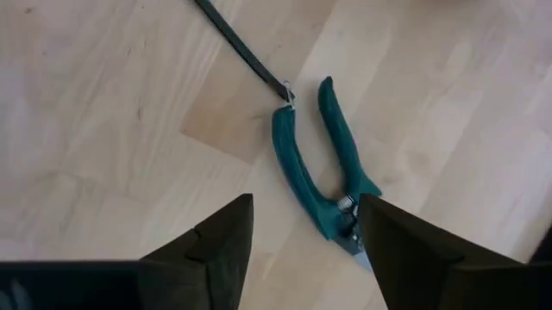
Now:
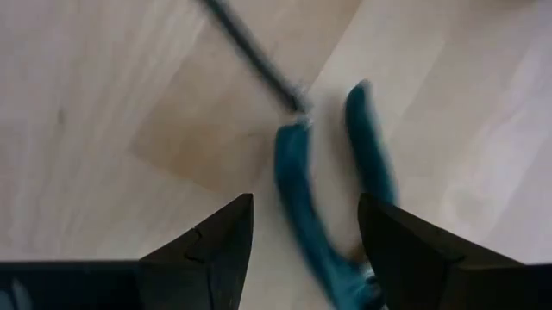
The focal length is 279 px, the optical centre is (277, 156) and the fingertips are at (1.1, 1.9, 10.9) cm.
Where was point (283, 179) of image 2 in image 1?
[279, 146]
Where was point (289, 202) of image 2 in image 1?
[283, 159]
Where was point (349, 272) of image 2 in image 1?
[329, 205]
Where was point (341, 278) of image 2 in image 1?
[324, 210]
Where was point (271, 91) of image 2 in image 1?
[266, 86]
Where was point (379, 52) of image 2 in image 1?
[342, 51]
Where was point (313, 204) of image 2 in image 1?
[302, 163]
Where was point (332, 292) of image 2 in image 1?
[317, 220]
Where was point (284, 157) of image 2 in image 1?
[278, 131]
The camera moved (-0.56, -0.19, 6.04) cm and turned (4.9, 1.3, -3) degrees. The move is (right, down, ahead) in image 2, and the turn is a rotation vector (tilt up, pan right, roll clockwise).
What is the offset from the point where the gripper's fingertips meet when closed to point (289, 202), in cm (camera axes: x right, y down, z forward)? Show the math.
Same point in image 1: (283, 159)
Lens distortion: small
Corrected for the turn = (283, 159) rotated by (-4.9, -1.3, 3) degrees = (276, 183)
Shift in y = 183 - 202 = -19 px
Pixels from centre = 183 - 156 = 27 px
Depth = (focal length * move down - pixels from centre * move ahead) / shift = (279 * (-0.19) - 27 * 6.04) / (-19) = (-53.01 - 163.08) / (-19) = -216.09 / (-19) = 11.4 cm
Right of the camera = (x - centre x) * depth / focal length = (289 - 277) * 11.4 / 279 = 0.5 cm
Down from the camera = (y - centre y) * depth / focal length = (202 - 156) * 11.4 / 279 = 1.9 cm
Offset = (right, down, depth) - fingertips = (0.5, 1.9, 11.4) - (1.1, 1.9, 10.9) = (-0.6, 0.0, 0.5) cm
Between the fingers? yes
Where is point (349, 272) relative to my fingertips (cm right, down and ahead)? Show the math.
Same point in image 1: (329, 205)
Lens distortion: small
Corrected for the turn = (329, 205) rotated by (-4.9, -1.3, 3) degrees = (320, 232)
Shift in y = 232 - 272 = -40 px
Pixels from centre = 232 - 156 = 76 px
Depth = (focal length * move down - pixels from centre * move ahead) / shift = (279 * (-0.19) - 76 * 6.04) / (-40) = (-53.01 - 459.04) / (-40) = -512.05 / (-40) = 12.8 cm
Right of the camera = (x - centre x) * depth / focal length = (349 - 277) * 12.8 / 279 = 3.3 cm
Down from the camera = (y - centre y) * depth / focal length = (272 - 156) * 12.8 / 279 = 5.3 cm
Offset = (right, down, depth) - fingertips = (3.3, 5.3, 12.8) - (1.1, 1.9, 10.9) = (2.2, 3.4, 1.9) cm
Between the fingers? no
